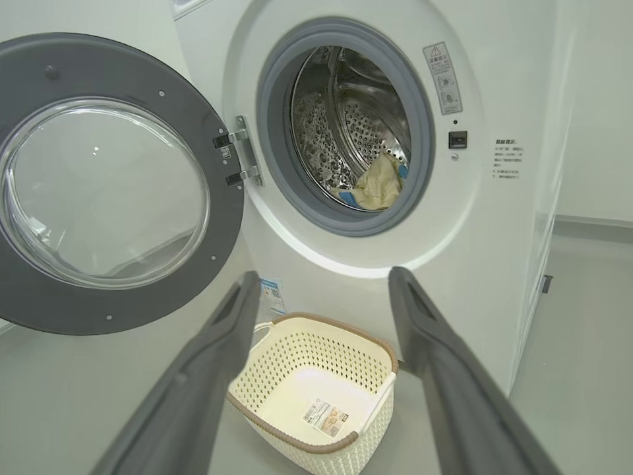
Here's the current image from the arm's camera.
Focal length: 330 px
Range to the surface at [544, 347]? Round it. I'd estimate 25 in.
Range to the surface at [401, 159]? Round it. I'd estimate 29 in.
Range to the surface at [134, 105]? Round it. I'd estimate 19 in.
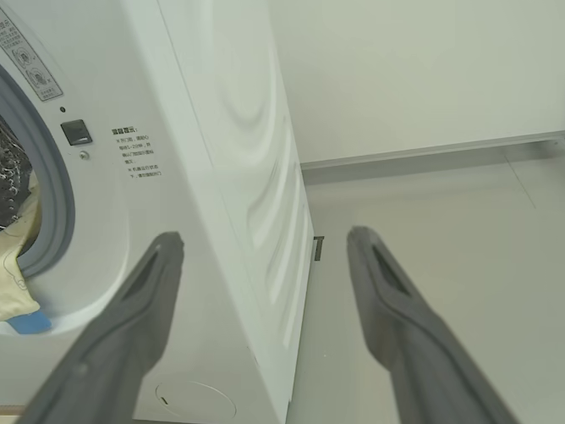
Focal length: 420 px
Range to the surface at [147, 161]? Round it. I'd estimate 13 in.
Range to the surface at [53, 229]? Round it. I'd estimate 17 in.
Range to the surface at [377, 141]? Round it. I'd estimate 40 in.
